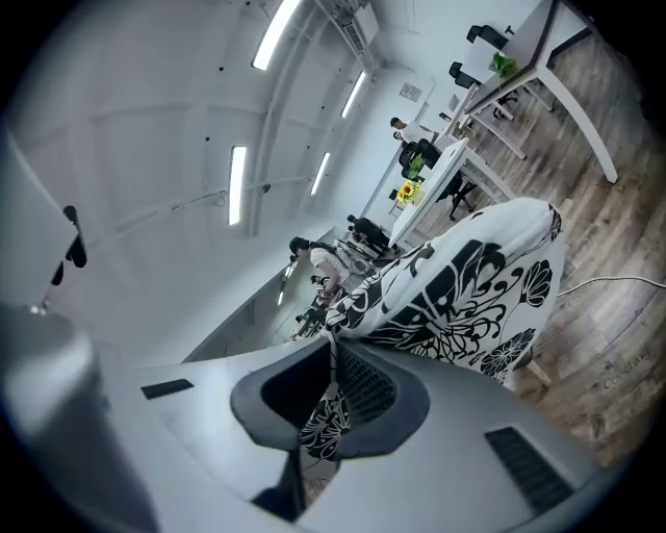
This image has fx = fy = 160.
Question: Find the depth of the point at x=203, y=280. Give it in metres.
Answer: 2.629 m

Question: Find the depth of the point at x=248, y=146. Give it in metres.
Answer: 2.323 m

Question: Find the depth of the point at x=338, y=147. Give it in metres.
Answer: 4.272 m

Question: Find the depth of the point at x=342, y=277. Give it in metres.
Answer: 1.507 m

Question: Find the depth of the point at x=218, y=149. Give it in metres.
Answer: 1.895 m

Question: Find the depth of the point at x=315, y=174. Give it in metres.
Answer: 3.902 m

